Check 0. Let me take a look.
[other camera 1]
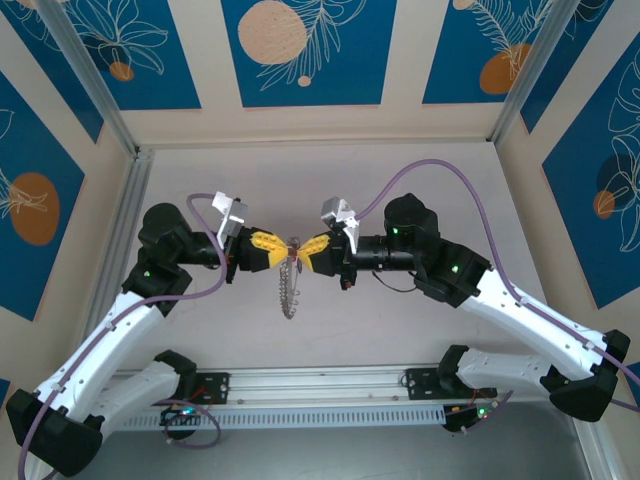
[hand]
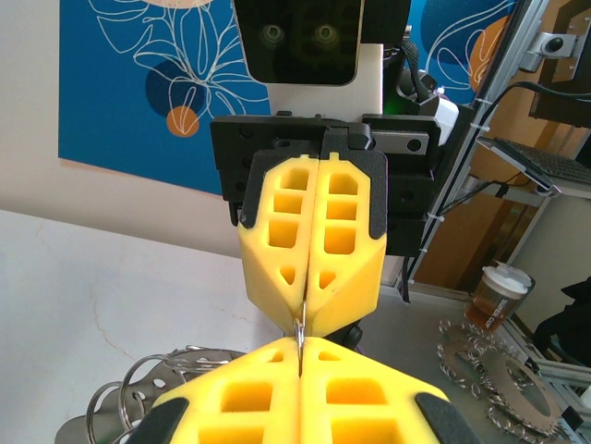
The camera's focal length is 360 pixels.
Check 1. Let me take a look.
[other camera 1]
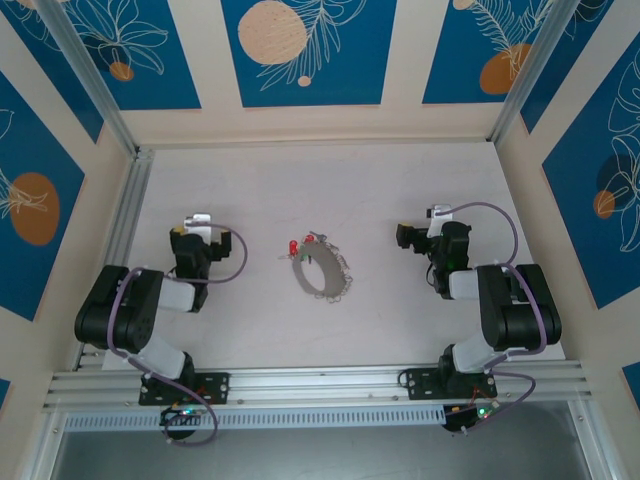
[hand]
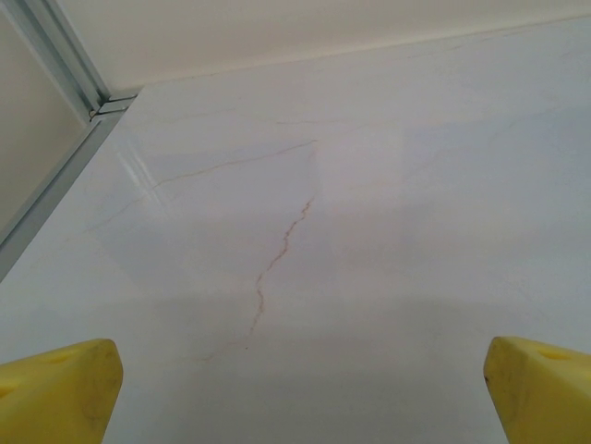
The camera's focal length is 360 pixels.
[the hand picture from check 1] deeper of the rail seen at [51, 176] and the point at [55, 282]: The rail seen at [51, 176].
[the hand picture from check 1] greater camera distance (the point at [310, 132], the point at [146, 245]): The point at [310, 132].
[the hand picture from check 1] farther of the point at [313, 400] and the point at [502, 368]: The point at [313, 400].
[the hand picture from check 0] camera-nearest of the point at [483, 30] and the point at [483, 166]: The point at [483, 30].
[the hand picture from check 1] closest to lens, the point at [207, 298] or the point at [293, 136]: The point at [207, 298].
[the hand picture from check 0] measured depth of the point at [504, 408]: 60.5 cm.
